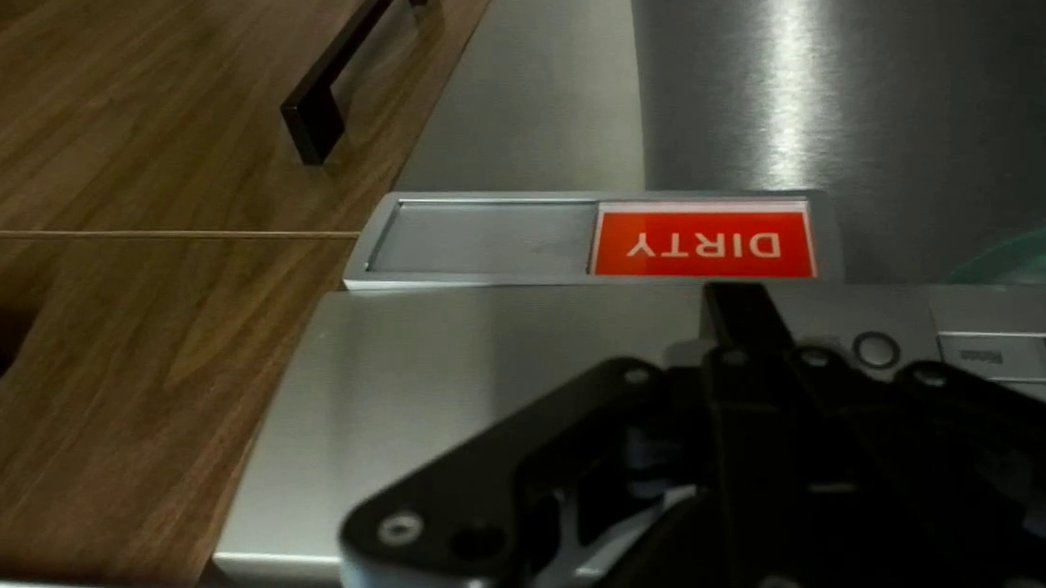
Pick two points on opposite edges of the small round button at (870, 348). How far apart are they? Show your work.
Actual span ≈ 1.3 cm
Edge pixels: (852, 345), (899, 354)
Span in the image = √((899 - 852)² + (354 - 345)²) = 48 px
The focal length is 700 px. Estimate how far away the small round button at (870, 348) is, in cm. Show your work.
Distance = focal length × actual span / span in the image = 700 × 1.3 / 48 = 19.0 cm
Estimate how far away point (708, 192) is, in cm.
27.5
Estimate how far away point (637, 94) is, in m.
0.349
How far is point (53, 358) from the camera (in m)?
0.274
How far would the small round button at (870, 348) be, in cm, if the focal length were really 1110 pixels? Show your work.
Distance = focal length × actual span / span in the image = 1110 × 1.3 / 48 = 30.1 cm
